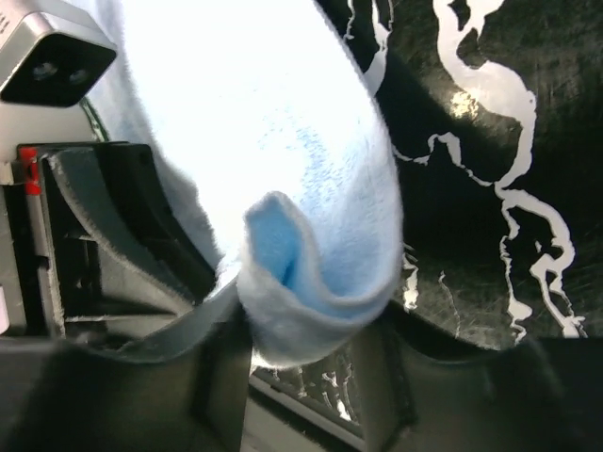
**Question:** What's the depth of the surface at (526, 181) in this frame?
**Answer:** 106mm.

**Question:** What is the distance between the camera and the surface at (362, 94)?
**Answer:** 124mm.

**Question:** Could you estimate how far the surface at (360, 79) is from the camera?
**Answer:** 125mm.

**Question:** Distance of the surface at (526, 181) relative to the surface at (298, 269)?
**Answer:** 72mm.

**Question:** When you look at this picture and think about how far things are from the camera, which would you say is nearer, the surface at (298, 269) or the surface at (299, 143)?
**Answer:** The surface at (298, 269).

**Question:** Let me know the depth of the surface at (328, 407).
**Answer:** 228mm.

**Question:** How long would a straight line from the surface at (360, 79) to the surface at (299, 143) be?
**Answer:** 34mm.

